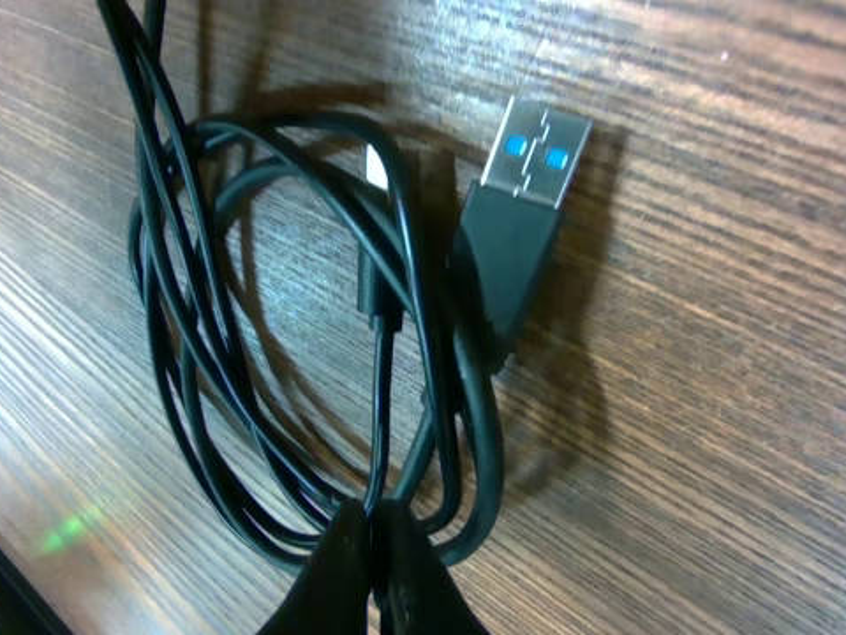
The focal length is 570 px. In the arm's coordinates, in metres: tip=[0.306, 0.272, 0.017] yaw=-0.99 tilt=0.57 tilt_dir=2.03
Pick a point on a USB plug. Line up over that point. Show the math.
USB plug: at (506, 237)
Spot straight below the gripper: (422, 476)
Offset right in the image ≈ 0.012 m
Offset up in the image ≈ 0.047 m
Image right, in the arm's axes = (cos(yaw), sin(yaw)) = (cos(-0.99), sin(-0.99)) = (0.549, -0.836)
Image up, in the arm's axes = (-sin(yaw), cos(yaw)) = (0.836, 0.549)
Move = offset right · image right + offset up · image up = 0.012 · (0.549, -0.836) + 0.047 · (0.836, 0.549) = (0.046, 0.016) m
New position = tip + move = (0.306, 0.272) + (0.046, 0.016) = (0.352, 0.288) m
Length of the move = √(0.046² + 0.016²) = 0.049 m
Lined up before the move (within 0.02 m)? 0.049 ≥ 0.02, so no
